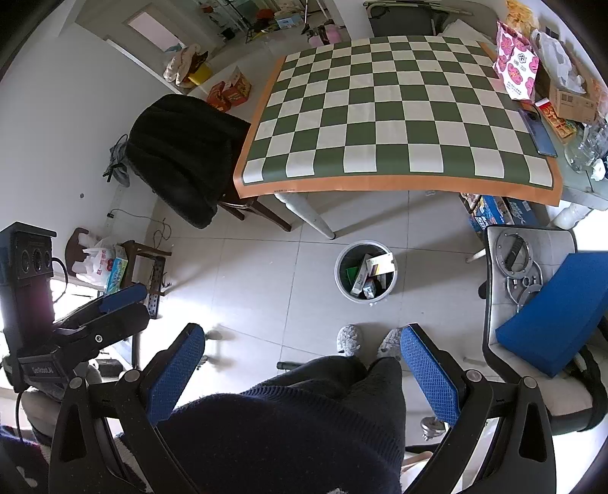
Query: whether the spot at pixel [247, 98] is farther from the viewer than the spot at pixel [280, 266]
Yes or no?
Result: Yes.
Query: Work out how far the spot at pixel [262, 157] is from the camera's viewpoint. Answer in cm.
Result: 61.1 centimeters.
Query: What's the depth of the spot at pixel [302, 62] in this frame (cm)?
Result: 68.9 centimeters.
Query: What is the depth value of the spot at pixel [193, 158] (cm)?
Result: 95.3 centimeters.
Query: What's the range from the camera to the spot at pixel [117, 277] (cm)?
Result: 139.1 centimeters.
